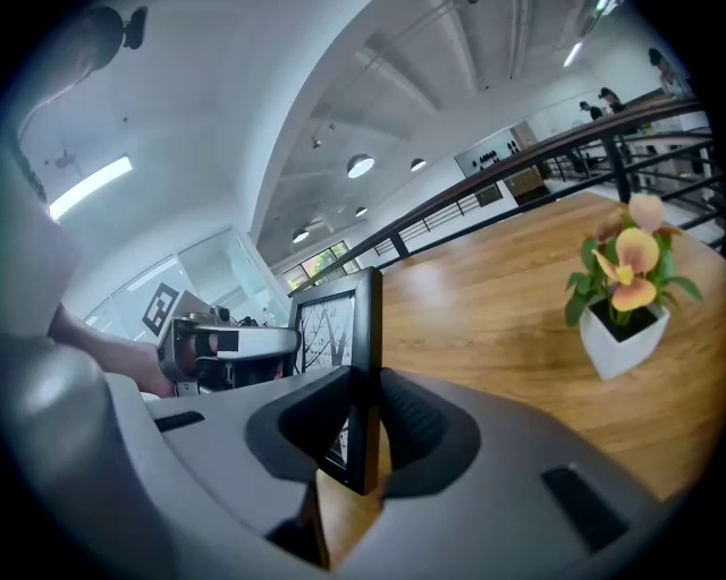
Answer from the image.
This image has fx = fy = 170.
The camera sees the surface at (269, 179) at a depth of 1540 millimetres.
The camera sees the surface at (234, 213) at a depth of 2127 millimetres.
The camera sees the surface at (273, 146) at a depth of 1154 millimetres.
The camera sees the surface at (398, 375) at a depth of 96 millimetres.
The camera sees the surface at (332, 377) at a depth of 93 millimetres.
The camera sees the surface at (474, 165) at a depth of 4140 millimetres.
